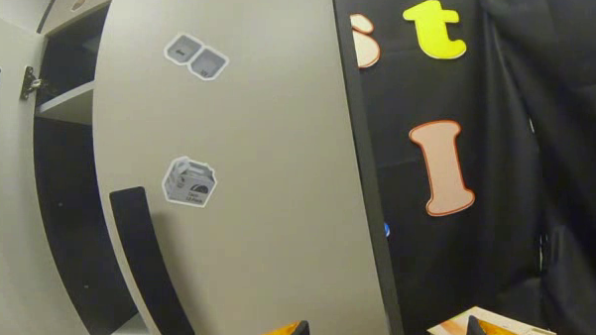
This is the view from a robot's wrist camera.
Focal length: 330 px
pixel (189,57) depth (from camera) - 0.29 m.
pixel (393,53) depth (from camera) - 0.89 m.
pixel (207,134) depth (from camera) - 0.29 m.
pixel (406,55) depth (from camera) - 0.89 m.
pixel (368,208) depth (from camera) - 0.32 m.
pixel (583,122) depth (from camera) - 0.55 m.
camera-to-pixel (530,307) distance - 0.70 m.
